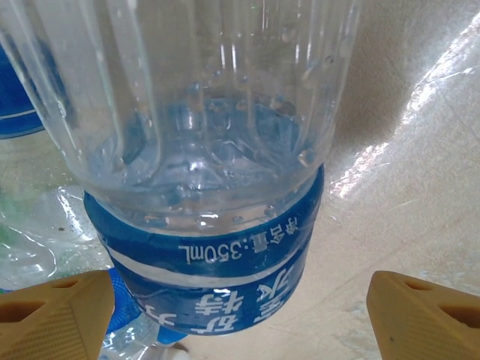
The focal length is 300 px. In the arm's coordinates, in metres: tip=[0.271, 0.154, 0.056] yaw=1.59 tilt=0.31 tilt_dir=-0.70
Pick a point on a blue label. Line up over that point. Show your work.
Blue label: at (206, 253)
Where the gripper would land: (240, 284)
Error right in the picture ≈ -0.004 m
Error up in the picture ≈ 0.031 m
Picture right, in the arm's axes = (cos(yaw), sin(yaw)) = (cos(1.59), sin(1.59)) = (-0.019, 1.000)
Picture up, in the arm's axes = (-sin(yaw), cos(yaw)) = (-1.000, -0.019)
Move = error right × picture right + error up × picture up = -0.004 × (-0.019, 1.000) + 0.031 × (-1.000, -0.019) = (-0.031, -0.005) m
Goal = tip + move = (0.271, 0.154) + (-0.031, -0.005) = (0.240, 0.149) m
Distance to move = √((-0.031)² + (-0.005)²) = 0.031 m
Lined up to begin with (within 0.02 m)? 0.031 ≥ 0.02, so no
